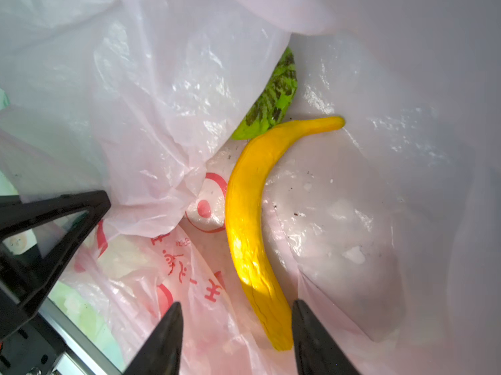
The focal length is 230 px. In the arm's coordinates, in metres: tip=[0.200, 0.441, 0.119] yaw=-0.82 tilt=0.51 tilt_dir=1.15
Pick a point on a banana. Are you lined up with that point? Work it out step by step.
Banana: at (247, 224)
Where the gripper would land: (254, 253)
Gap right in the picture ≈ -0.005 m
Gap up in the picture ≈ 0.021 m
Picture right, in the arm's axes = (cos(yaw), sin(yaw)) = (cos(-0.82), sin(-0.82)) = (0.682, -0.731)
Picture up, in the arm's axes = (-sin(yaw), cos(yaw)) = (0.731, 0.682)
Move = gap right * picture right + gap up * picture up = -0.005 * (0.682, -0.731) + 0.021 * (0.731, 0.682) = (0.012, 0.018) m
Goal = tip + move = (0.200, 0.441) + (0.012, 0.018) = (0.212, 0.459) m
Length of the move = sqrt(0.012^2 + 0.018^2) = 0.022 m
Lined up (within 0.02 m)? 0.022 >= 0.02, so no
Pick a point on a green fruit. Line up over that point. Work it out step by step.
Green fruit: at (277, 96)
Where the gripper would land: (254, 253)
Gap right in the picture ≈ 0.018 m
Gap up in the picture ≈ 0.110 m
Picture right, in the arm's axes = (cos(yaw), sin(yaw)) = (cos(-0.82), sin(-0.82)) = (0.682, -0.731)
Picture up, in the arm's axes = (-sin(yaw), cos(yaw)) = (0.731, 0.682)
Move = gap right * picture right + gap up * picture up = 0.018 * (0.682, -0.731) + 0.110 * (0.731, 0.682) = (0.093, 0.062) m
Goal = tip + move = (0.200, 0.441) + (0.093, 0.062) = (0.293, 0.503) m
Length of the move = sqrt(0.093^2 + 0.062^2) = 0.112 m
Lined up to begin with (within 0.02 m)? 0.112 >= 0.02, so no
